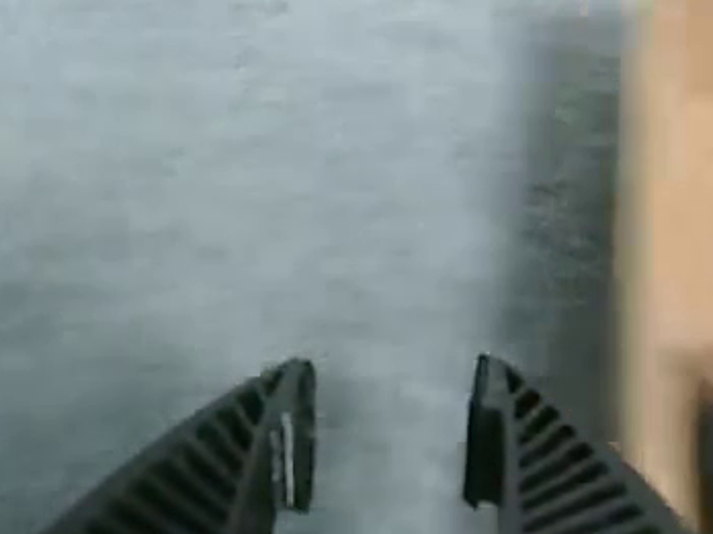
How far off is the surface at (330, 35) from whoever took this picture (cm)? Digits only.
23.7

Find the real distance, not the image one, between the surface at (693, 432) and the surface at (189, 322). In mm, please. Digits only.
102

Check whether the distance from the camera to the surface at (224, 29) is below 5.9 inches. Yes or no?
no

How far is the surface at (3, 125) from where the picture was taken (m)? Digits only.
0.231

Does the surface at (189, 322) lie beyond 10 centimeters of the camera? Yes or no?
yes

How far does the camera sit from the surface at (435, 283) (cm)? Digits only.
19.6

